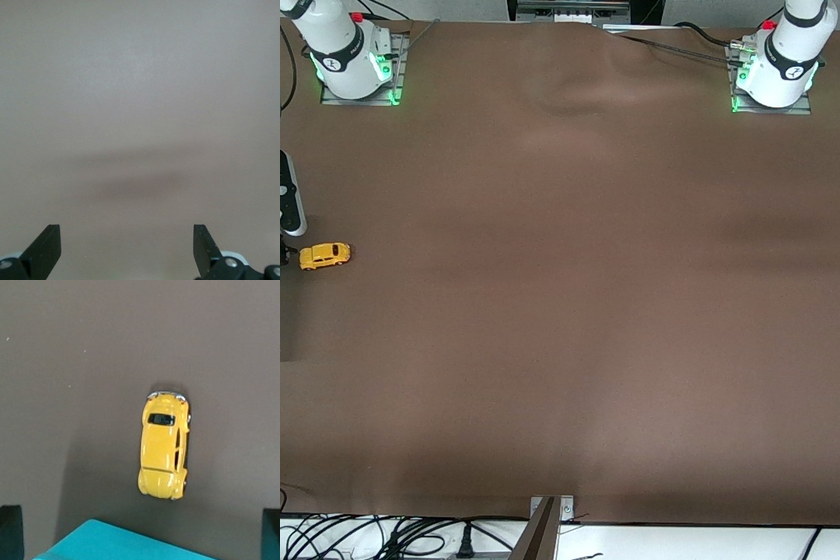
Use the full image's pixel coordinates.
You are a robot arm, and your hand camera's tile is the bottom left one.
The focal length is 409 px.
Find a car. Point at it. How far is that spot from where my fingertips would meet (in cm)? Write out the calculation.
Where the fingertips would meet: at (146, 517), depth ≈ 16.4 cm
Car: at (164, 443), depth ≈ 38.6 cm
Ahead = object depth - fingertip depth = 38.6 - 16.4 = 22.2 cm
Right of the fingertips ≈ 0.3 cm
Down from the fingertips ≈ 1.1 cm
Straight-line distance = sqrt(ahead^2 + right^2 + down^2) = sqrt(22.2^2 + 0.3^2 + 1.1^2) = 22.2 cm
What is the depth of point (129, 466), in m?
0.434
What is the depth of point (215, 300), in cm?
39.3
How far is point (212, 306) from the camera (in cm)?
39.5
